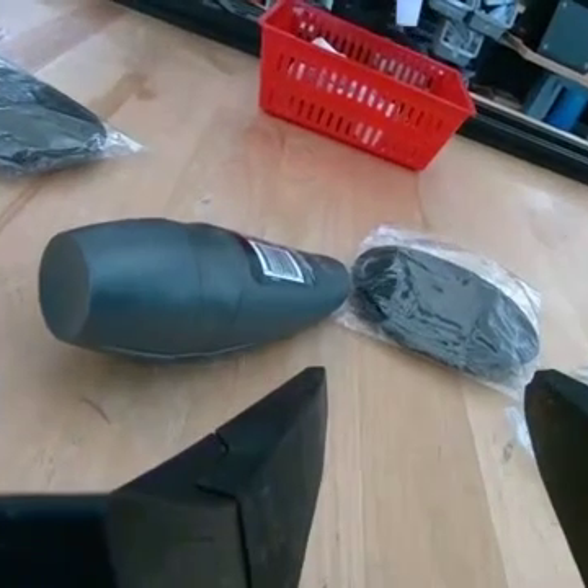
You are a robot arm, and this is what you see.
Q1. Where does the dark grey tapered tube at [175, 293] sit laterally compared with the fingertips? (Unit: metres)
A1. 0.070 metres left.

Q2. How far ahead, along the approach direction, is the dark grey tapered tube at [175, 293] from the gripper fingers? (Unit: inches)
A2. Approx. 2.1 inches.

